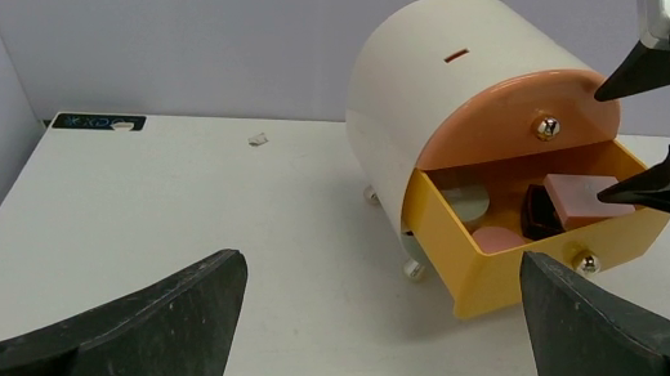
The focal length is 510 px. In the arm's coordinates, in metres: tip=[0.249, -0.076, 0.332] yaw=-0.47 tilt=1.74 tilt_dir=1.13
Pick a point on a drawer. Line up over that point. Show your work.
Drawer: pixel (470, 268)
Spot straight below the gripper: below the picture
Gap right in the picture ≈ 0.083 m
Gap up in the picture ≈ 0.152 m
Picture right, in the arm's axes = (cos(yaw), sin(yaw)) = (cos(-0.47), sin(-0.47)) = (0.892, -0.453)
Picture up, in the arm's axes = (-sin(yaw), cos(yaw)) = (0.453, 0.892)
Move = gap right × picture right + gap up × picture up = 0.083 × (0.892, -0.453) + 0.152 × (0.453, 0.892) = (0.143, 0.098) m
Target = tip + move = (0.249, -0.076) + (0.143, 0.098) = (0.392, 0.022) m
Length of the move = √(0.143² + 0.098²) = 0.173 m
Lined up before the move (within 0.02 m)? 0.173 ≥ 0.02, so no
